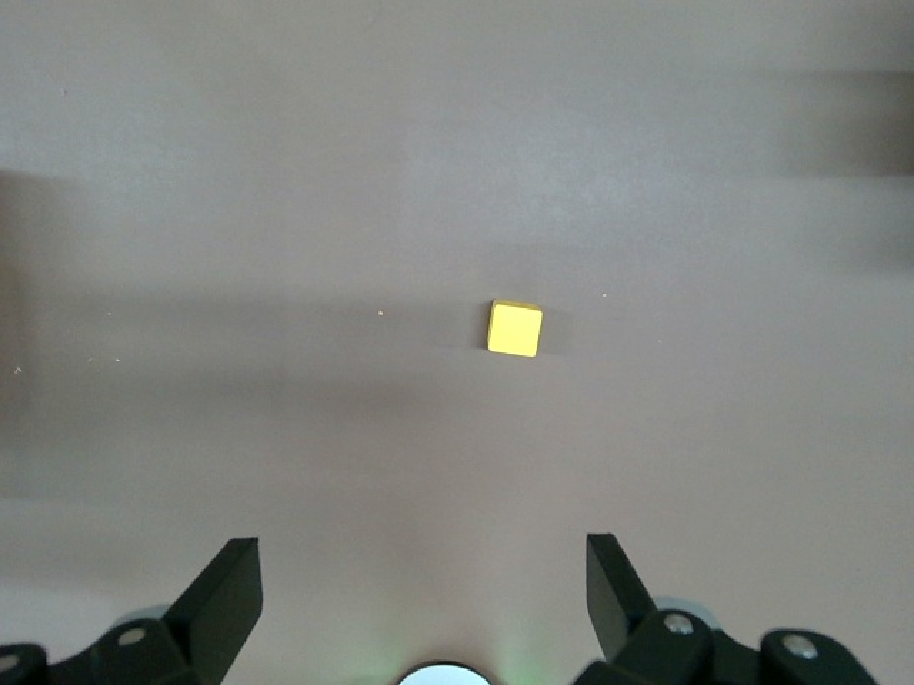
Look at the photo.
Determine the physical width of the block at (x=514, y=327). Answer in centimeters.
5.3 cm

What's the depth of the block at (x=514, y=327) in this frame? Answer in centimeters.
57.3 cm

